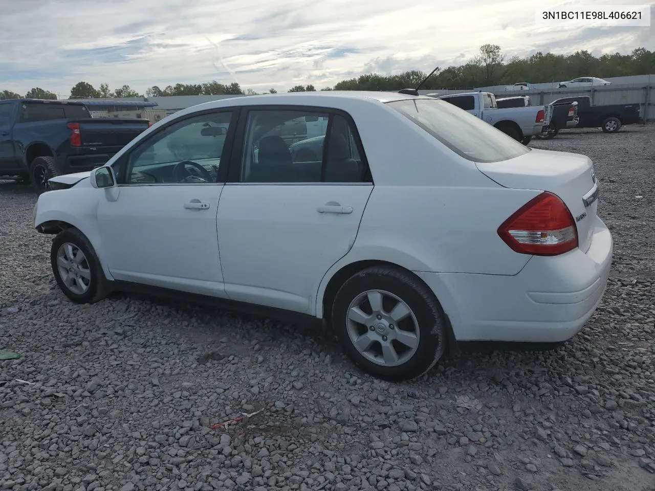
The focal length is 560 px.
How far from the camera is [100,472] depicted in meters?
2.74

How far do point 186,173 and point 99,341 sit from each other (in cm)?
143

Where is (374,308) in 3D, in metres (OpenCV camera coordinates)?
(0.28, 0.37, 3.32)

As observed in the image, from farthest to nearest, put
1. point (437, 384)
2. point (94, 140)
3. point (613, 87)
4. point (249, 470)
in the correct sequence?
point (613, 87), point (94, 140), point (437, 384), point (249, 470)

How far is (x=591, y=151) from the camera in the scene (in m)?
16.5

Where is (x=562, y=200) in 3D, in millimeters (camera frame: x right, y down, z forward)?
(1227, -237, 2938)

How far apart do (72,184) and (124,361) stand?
202 centimetres

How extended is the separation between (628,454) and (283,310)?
2.12 metres

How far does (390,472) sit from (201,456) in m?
0.95

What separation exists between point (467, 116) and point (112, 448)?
3.13m

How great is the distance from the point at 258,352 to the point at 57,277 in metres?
2.29

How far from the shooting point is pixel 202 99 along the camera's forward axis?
3456 cm

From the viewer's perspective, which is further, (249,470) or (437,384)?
(437,384)

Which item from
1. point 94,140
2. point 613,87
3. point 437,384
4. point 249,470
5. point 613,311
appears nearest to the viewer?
point 249,470

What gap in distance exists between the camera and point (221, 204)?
3.85 m

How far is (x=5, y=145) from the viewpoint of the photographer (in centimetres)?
1169

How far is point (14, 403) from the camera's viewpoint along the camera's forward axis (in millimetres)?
3393

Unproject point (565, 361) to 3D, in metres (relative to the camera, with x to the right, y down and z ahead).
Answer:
(1.52, 0.74, 3.59)

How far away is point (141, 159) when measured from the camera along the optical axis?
175 inches

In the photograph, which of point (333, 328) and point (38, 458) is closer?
point (38, 458)

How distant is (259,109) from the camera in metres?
3.91

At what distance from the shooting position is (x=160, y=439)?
2982 millimetres

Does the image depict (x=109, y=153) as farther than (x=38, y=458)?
Yes
